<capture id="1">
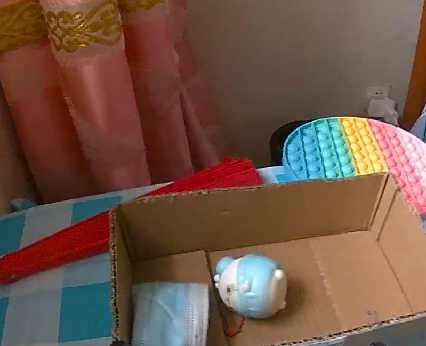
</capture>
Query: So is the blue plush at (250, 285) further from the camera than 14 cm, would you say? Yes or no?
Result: yes
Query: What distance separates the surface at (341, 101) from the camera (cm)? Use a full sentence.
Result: The surface at (341, 101) is at a depth of 116.4 cm.
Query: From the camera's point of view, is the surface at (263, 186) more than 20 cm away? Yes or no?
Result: yes
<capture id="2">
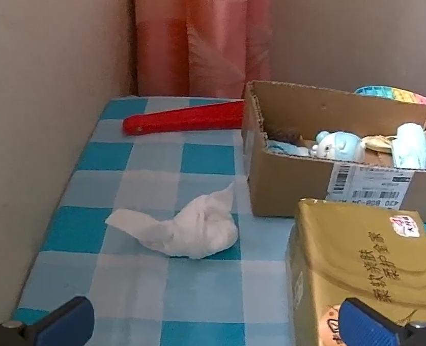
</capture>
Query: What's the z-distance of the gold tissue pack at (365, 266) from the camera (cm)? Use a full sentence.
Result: From the lens, the gold tissue pack at (365, 266) is about 20.1 cm away.
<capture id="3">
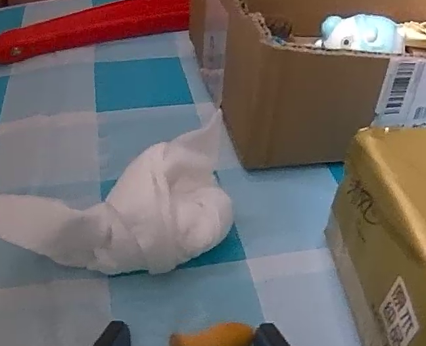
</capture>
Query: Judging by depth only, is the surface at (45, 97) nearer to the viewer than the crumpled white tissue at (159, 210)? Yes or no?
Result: no
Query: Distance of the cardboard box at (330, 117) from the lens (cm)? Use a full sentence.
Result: Measured from the camera, the cardboard box at (330, 117) is 21.4 cm away.
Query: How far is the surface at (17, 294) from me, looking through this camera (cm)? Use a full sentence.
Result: The surface at (17, 294) sits 17.3 cm from the camera.
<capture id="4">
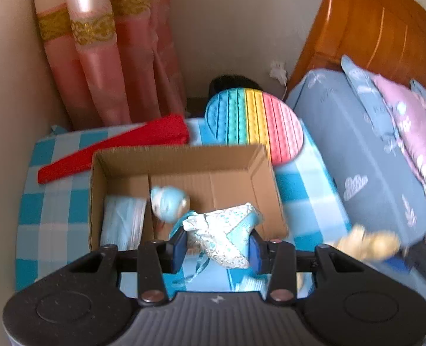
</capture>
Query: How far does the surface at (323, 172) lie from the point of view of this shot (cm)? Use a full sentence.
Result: From the viewpoint of this photo, the surface at (323, 172) is 38.0 cm away.
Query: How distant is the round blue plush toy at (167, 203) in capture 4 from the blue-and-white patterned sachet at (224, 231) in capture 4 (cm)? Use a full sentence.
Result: The actual distance between the blue-and-white patterned sachet at (224, 231) in capture 4 and the round blue plush toy at (167, 203) in capture 4 is close to 14.0 cm.
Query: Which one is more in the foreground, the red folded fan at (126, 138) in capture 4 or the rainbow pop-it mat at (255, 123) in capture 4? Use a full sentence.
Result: The nearer to the camera, of the red folded fan at (126, 138) in capture 4 and the rainbow pop-it mat at (255, 123) in capture 4, is the red folded fan.
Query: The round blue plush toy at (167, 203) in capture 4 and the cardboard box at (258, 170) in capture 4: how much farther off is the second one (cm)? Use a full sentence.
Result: Taking the round blue plush toy at (167, 203) in capture 4 as the reference, the cardboard box at (258, 170) in capture 4 is farther away by 5.6 cm.
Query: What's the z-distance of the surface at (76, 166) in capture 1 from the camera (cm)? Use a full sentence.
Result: The surface at (76, 166) in capture 1 sits 54.3 cm from the camera.
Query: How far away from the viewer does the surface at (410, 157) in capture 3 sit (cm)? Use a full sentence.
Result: The estimated depth of the surface at (410, 157) in capture 3 from the camera is 15.2 cm.
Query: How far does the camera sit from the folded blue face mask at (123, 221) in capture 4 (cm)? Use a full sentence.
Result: The distance from the camera to the folded blue face mask at (123, 221) in capture 4 is 24.5 cm.
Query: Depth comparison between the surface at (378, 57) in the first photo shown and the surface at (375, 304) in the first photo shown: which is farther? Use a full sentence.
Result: Comparing the surface at (375, 304) in the first photo shown and the surface at (378, 57) in the first photo shown, the more distant object is the surface at (378, 57) in the first photo shown.
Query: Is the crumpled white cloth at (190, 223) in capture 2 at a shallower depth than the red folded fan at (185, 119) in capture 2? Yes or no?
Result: yes
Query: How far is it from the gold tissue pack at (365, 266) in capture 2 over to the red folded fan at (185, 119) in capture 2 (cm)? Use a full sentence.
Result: The estimated distance from the red folded fan at (185, 119) in capture 2 to the gold tissue pack at (365, 266) in capture 2 is 29.4 cm.
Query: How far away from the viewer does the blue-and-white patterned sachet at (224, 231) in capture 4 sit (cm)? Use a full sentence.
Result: The range from the camera to the blue-and-white patterned sachet at (224, 231) in capture 4 is 13.1 cm.
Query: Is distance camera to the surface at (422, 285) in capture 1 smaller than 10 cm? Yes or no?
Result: no
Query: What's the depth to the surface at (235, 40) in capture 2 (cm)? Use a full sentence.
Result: The range from the camera to the surface at (235, 40) in capture 2 is 53.9 cm.
